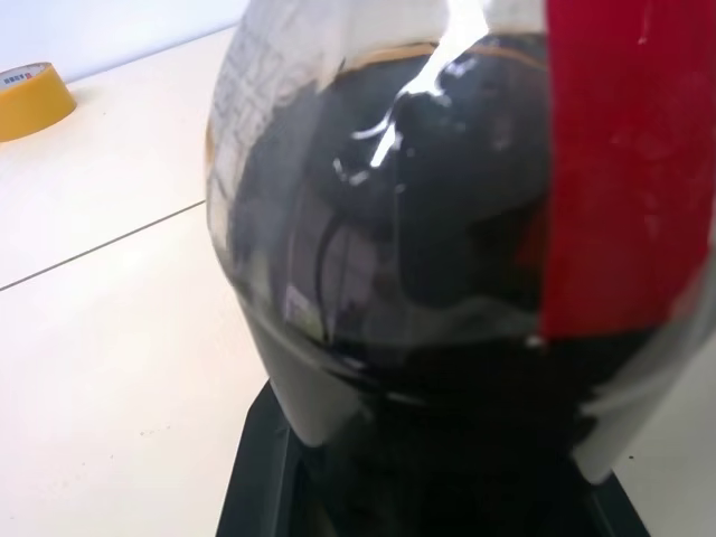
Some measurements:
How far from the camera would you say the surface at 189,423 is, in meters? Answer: about 0.142 meters
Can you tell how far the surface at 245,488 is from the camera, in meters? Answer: about 0.063 meters
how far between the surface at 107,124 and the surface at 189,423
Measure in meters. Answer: about 0.324 meters
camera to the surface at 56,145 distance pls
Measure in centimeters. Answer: about 35.6 centimeters
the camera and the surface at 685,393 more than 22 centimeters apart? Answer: no
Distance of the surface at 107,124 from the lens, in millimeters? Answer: about 368 millimeters
